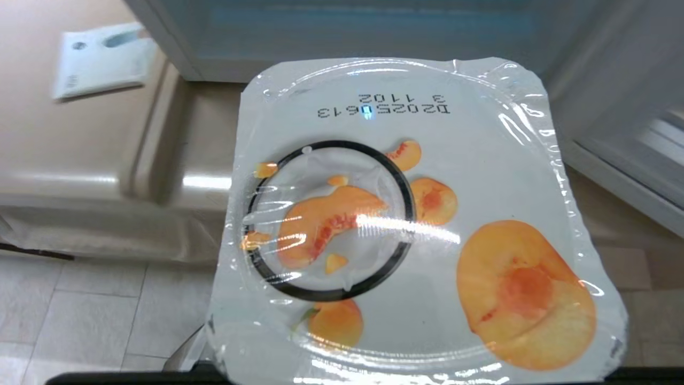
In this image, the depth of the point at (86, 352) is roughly forty-six inches.
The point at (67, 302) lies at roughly forty-eight inches from the camera.
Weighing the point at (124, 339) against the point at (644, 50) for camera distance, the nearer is the point at (644, 50).
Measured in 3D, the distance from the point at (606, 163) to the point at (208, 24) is fifteen inches.
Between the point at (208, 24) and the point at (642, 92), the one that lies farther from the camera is the point at (208, 24).
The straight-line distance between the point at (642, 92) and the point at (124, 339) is fifty-six inches.
